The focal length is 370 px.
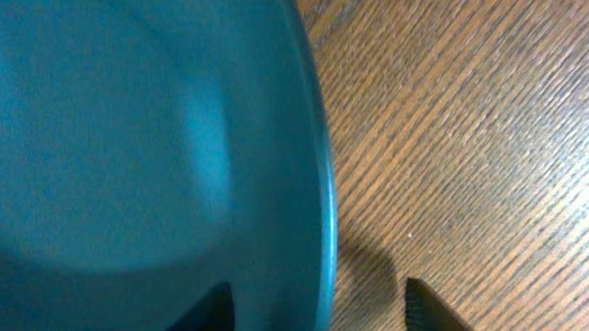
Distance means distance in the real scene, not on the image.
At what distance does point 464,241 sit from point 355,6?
0.071 m

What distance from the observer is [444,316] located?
72mm

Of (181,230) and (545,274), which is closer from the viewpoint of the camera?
(545,274)

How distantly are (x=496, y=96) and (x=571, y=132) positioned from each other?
0.067ft

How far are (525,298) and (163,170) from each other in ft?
0.363

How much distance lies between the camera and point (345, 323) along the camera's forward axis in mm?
112

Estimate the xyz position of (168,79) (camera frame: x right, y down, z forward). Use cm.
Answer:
(-3.7, -2.5, 10.8)

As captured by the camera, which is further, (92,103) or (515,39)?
(92,103)

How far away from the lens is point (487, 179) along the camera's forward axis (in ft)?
0.313

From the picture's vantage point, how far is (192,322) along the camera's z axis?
0.073 meters

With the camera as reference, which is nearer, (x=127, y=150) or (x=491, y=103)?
(x=491, y=103)

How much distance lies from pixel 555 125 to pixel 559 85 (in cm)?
1.0

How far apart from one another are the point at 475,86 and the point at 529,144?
21mm

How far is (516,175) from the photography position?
0.306 feet

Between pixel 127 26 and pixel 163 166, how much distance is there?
0.042 m

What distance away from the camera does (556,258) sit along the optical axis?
0.306 feet

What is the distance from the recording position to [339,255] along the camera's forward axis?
10.9 cm

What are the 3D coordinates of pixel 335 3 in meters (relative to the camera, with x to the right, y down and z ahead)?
(0.011, -0.044, 0.100)

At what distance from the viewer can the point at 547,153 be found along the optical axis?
0.091 metres

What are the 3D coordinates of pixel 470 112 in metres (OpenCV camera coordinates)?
(0.046, -0.014, 0.094)

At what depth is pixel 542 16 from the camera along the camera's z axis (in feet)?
0.285
